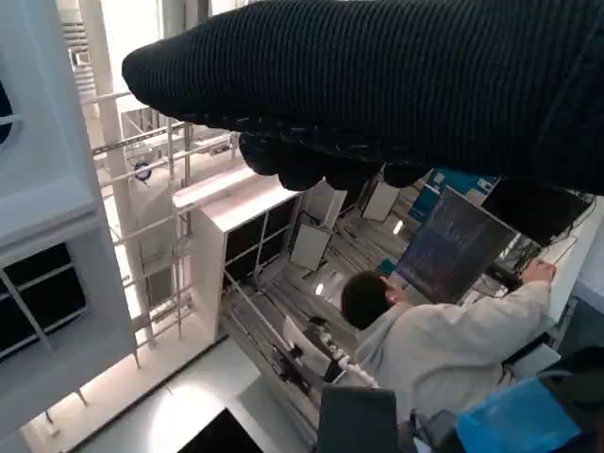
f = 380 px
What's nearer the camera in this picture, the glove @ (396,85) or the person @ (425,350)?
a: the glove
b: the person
a: the glove
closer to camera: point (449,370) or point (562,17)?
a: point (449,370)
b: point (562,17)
b: point (562,17)
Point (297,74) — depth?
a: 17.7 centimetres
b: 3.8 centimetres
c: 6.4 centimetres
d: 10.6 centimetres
c: 6.4 centimetres
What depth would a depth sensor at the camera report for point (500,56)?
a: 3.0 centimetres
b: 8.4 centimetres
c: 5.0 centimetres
c: 5.0 centimetres
